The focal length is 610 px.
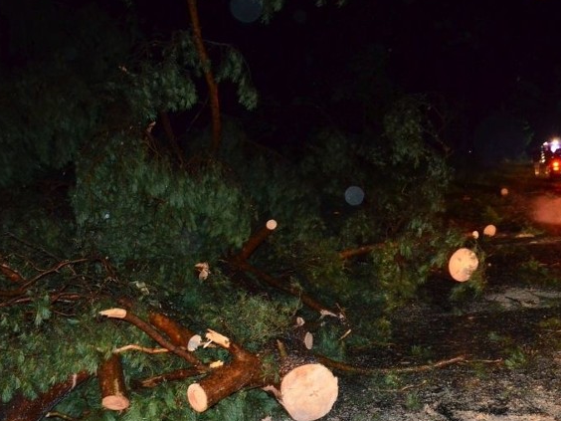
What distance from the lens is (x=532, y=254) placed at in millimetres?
9761

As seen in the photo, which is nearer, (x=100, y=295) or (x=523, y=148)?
(x=100, y=295)

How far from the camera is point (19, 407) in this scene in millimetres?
4199

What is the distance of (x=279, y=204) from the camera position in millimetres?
7947

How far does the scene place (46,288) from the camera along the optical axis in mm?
5318

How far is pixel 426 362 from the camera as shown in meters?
5.46

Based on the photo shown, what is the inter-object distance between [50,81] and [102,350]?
361cm

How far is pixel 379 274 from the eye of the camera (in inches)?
304

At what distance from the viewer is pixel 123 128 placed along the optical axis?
257 inches

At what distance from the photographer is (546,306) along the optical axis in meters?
6.92

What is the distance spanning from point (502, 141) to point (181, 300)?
5321 cm

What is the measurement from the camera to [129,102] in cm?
687

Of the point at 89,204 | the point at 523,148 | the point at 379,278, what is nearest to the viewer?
the point at 89,204

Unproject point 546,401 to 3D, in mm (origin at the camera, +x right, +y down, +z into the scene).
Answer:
(1995, 1434, 4465)

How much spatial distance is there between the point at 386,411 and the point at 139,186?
11.0ft

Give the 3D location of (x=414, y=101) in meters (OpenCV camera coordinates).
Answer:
(1.86, -1.52, 8.43)

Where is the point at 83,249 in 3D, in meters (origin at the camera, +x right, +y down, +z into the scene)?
(-1.91, 0.38, 6.10)

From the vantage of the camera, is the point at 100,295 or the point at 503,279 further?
the point at 503,279

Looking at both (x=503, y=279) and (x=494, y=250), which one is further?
(x=494, y=250)

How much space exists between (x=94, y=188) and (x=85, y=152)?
17.7 inches

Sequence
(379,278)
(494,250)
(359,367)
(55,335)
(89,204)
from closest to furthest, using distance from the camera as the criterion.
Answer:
(55,335) < (359,367) < (89,204) < (379,278) < (494,250)

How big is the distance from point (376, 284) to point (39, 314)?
4.29 metres

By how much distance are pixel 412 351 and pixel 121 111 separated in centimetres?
401
